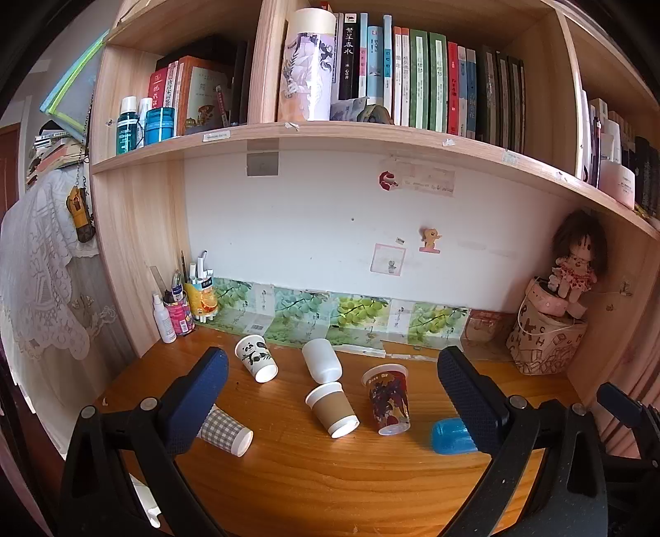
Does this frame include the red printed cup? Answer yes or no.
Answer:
yes
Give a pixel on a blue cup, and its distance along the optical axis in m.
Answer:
(452, 436), 0.323 meters
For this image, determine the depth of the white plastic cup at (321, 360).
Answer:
0.490 meters
